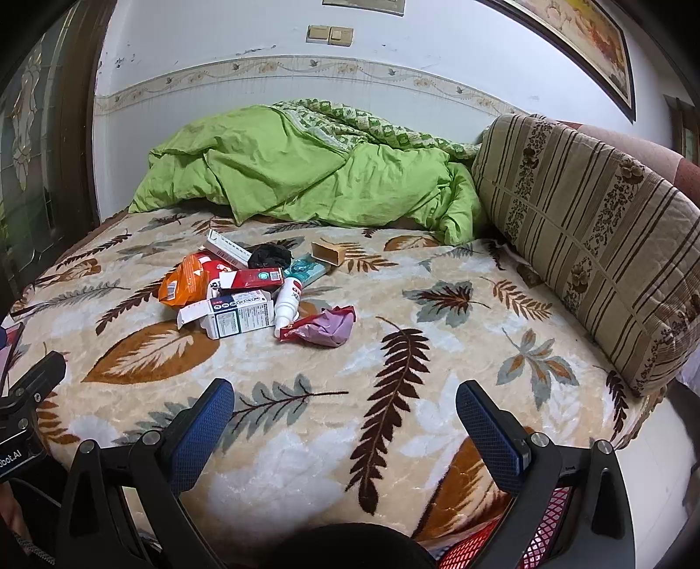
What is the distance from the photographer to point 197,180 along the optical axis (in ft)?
1.877

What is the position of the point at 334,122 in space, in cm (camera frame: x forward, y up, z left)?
(72.6, 58.0, 3.4)

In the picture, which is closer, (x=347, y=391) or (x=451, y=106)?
(x=347, y=391)

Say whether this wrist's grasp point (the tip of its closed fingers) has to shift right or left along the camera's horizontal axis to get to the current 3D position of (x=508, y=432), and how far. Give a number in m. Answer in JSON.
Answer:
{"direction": "right", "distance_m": 0.052}

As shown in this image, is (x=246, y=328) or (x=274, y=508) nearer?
(x=274, y=508)

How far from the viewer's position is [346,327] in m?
0.295

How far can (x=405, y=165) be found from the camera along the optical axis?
66.9 centimetres

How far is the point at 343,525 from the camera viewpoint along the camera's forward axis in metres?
0.143

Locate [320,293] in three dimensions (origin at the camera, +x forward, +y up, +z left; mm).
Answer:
(404, 14, 37)

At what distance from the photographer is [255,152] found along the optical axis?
582 mm

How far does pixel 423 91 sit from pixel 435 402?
3.598ft

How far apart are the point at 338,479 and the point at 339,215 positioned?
61.4 cm

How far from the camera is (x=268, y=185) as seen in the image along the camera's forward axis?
1.988 ft

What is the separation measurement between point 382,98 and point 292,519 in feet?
3.760

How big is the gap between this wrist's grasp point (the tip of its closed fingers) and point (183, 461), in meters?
0.086

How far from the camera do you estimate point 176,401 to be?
205mm

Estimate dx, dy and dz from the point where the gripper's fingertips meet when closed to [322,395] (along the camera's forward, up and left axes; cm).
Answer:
(11.4, -5.1, 2.3)

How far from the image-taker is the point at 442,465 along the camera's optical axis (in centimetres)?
19.0

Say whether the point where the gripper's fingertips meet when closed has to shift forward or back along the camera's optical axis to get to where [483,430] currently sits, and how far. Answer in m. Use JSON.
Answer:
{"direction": "back", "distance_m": 0.048}

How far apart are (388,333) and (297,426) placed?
170mm

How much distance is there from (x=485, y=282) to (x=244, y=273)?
44.3 centimetres

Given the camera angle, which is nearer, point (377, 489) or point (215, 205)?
point (377, 489)

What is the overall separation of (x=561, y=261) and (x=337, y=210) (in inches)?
22.20

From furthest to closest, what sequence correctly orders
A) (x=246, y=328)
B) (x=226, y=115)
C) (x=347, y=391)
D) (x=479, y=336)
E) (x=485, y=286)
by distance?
(x=226, y=115) → (x=485, y=286) → (x=479, y=336) → (x=246, y=328) → (x=347, y=391)

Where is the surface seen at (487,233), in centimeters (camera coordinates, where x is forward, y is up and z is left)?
(73.2, 21.2, -44.1)

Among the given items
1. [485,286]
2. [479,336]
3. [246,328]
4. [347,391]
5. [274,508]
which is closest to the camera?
[274,508]

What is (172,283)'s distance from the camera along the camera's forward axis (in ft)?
0.924
